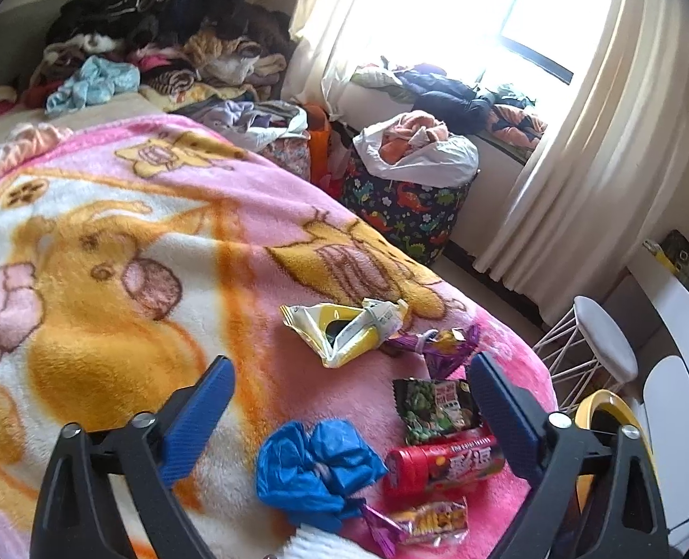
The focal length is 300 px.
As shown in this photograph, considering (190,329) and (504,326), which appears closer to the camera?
(190,329)

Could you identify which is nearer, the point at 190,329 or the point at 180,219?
the point at 190,329

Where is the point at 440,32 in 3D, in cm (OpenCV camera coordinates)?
(68.3, -178.6, 149.3)

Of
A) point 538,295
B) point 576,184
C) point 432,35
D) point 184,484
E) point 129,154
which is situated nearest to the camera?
point 184,484

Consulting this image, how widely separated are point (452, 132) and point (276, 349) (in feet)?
4.387

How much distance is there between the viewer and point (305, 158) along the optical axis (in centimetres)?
130.9

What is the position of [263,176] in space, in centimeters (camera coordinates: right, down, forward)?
(-12.0, -15.1, 40.6)

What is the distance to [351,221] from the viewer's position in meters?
0.372

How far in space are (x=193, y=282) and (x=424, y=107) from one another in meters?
1.403

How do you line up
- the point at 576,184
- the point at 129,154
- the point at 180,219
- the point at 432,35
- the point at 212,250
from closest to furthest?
the point at 212,250 < the point at 180,219 < the point at 129,154 < the point at 576,184 < the point at 432,35

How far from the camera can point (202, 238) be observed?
248 mm

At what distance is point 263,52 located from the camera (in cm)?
119.5

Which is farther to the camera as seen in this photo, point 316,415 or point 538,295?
point 538,295

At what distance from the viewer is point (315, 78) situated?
1306 millimetres

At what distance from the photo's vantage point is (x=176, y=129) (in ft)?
1.510

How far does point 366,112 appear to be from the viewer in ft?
4.736

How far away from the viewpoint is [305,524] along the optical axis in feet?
0.351

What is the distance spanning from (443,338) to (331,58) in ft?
5.122

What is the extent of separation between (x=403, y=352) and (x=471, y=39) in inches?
89.91

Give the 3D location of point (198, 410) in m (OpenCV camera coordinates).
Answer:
(-0.045, 0.041, 0.077)

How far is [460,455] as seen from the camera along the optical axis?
0.158 m

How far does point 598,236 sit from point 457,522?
4.411 ft

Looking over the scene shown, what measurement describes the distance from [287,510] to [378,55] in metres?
2.193
